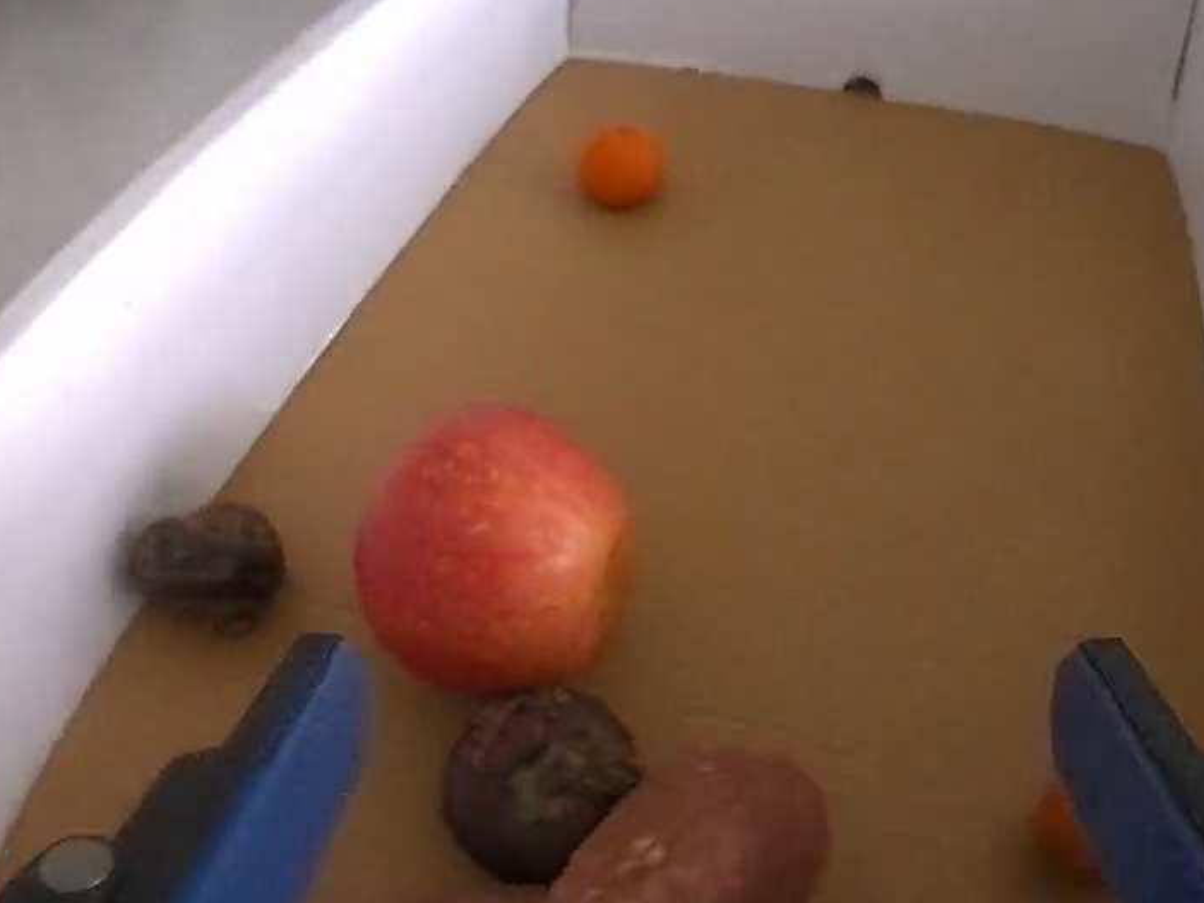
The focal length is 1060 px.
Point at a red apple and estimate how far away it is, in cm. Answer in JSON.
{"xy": [494, 544], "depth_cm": 21.4}
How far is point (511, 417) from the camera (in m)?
0.235
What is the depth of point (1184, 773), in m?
0.082
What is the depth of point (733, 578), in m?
0.277
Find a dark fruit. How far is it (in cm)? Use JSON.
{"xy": [531, 775], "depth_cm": 20.9}
